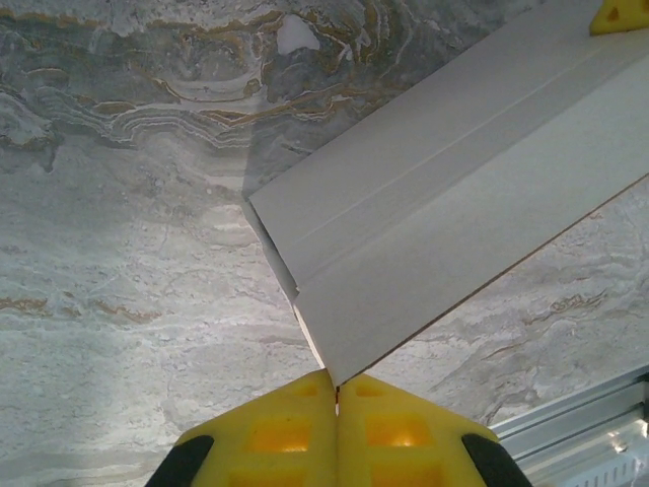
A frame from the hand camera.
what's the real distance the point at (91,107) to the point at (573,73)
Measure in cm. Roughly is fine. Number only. 20
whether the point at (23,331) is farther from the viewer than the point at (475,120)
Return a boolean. true
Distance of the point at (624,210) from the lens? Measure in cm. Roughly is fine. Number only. 29
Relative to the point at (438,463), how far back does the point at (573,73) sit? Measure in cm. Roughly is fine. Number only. 7
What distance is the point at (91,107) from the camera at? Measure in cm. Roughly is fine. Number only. 18
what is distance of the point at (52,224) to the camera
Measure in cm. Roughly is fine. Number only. 19
